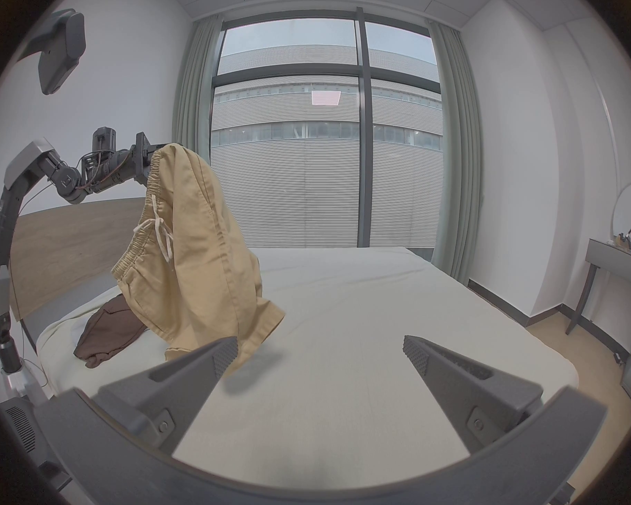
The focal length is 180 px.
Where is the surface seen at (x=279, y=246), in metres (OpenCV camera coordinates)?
(-0.330, -0.054, 1.613)

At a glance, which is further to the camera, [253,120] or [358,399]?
[253,120]

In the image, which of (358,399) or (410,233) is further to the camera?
(410,233)

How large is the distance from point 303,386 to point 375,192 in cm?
142.2

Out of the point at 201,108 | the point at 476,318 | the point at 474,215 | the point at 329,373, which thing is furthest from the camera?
the point at 474,215

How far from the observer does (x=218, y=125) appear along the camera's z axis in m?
1.285

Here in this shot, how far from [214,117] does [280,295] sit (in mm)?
1698

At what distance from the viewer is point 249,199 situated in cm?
148.5

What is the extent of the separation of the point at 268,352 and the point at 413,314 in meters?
0.505

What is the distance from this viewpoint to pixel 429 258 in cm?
153.0

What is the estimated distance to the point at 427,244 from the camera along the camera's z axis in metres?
1.501

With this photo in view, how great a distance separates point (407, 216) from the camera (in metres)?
1.448

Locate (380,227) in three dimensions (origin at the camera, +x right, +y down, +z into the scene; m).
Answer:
(0.560, -0.216, 1.472)

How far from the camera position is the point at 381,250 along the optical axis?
1.355 m

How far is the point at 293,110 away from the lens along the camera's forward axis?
128.5 centimetres

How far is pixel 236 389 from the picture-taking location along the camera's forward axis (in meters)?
0.327

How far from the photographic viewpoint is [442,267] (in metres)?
1.407

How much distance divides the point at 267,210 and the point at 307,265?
2.397 ft

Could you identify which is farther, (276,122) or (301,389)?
(276,122)

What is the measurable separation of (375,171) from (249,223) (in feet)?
3.862

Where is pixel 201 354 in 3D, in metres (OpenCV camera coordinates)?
(-0.052, 0.047, 0.068)

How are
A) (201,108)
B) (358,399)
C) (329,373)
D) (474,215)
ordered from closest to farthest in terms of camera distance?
(358,399)
(329,373)
(201,108)
(474,215)

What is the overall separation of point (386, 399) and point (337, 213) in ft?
4.647
